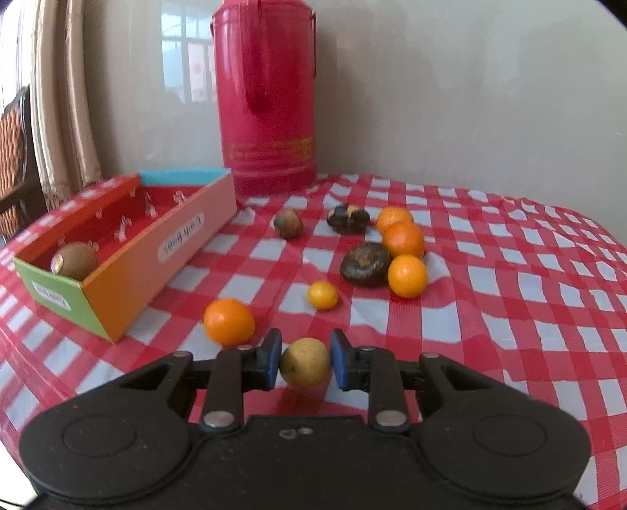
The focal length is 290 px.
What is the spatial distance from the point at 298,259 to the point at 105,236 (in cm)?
26.5

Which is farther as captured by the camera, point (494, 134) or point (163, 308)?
point (494, 134)

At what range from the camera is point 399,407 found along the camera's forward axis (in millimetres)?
60

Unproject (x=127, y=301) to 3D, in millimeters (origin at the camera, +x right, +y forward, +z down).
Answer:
(-137, 194, 27)

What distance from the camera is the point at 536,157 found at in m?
0.370

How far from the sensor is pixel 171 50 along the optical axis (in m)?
0.437

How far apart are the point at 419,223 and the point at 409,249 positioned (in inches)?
4.53

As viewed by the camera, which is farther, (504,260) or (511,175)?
(511,175)

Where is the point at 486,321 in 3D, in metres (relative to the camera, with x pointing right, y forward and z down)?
(0.139, 0.190, 0.042)

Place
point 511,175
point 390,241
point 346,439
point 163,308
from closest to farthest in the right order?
point 346,439
point 163,308
point 390,241
point 511,175

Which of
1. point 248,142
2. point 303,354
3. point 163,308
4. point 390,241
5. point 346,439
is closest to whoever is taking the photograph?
point 346,439

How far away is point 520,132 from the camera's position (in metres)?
0.361

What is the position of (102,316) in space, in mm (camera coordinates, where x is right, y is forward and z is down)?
(-144, 168, 36)

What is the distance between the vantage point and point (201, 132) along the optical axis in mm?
528

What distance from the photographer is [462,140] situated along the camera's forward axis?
40.8 cm

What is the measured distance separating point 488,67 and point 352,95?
24.7cm

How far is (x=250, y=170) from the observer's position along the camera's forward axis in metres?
0.383

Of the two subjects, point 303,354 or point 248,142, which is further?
point 248,142

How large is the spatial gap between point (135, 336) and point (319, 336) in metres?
0.139

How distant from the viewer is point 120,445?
0.041 m

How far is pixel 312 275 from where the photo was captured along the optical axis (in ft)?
0.812

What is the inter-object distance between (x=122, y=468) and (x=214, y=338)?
14.3 centimetres

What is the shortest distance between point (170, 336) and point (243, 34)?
1.097 feet
